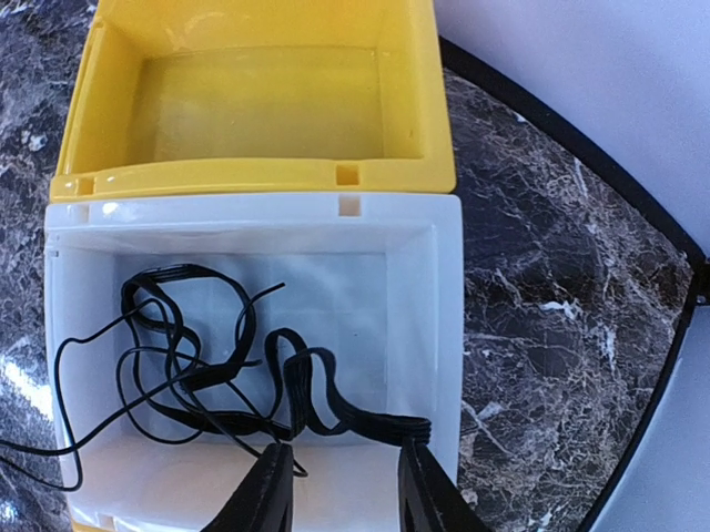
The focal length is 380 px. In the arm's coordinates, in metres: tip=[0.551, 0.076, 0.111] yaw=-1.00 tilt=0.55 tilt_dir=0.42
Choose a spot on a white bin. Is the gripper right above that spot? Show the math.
White bin: pixel (368, 265)
Going straight down, the gripper lands at: (331, 393)
Error right in the picture: about 0.019 m
Error up in the picture: about 0.061 m
Picture right, in the arm's axes = (cos(yaw), sin(yaw)) = (cos(-1.00), sin(-1.00)) = (0.540, -0.841)
Picture up, in the arm's axes = (-sin(yaw), cos(yaw)) = (0.841, 0.540)
Move = error right * picture right + error up * picture up = 0.019 * (0.540, -0.841) + 0.061 * (0.841, 0.540) = (0.062, 0.017) m
Target = tip + move = (0.551, 0.076) + (0.062, 0.017) = (0.613, 0.093) m
Length of the move = sqrt(0.062^2 + 0.017^2) = 0.064 m
Lined up (within 0.02 m)? 0.064 >= 0.02, so no
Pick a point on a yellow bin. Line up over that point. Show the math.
Yellow bin: pixel (203, 96)
Going straight down, the gripper lands at: (331, 393)
Error right in the picture: about -0.071 m
Error up in the picture: about 0.156 m
Picture right, in the arm's axes = (cos(yaw), sin(yaw)) = (cos(-1.00), sin(-1.00)) = (0.540, -0.841)
Picture up, in the arm's axes = (-sin(yaw), cos(yaw)) = (0.841, 0.540)
Move = error right * picture right + error up * picture up = -0.071 * (0.540, -0.841) + 0.156 * (0.841, 0.540) = (0.093, 0.144) m
Target = tip + move = (0.551, 0.076) + (0.093, 0.144) = (0.644, 0.220) m
Length of the move = sqrt(0.093^2 + 0.144^2) = 0.171 m
Lined up to begin with (within 0.02 m)? 0.171 >= 0.02, so no
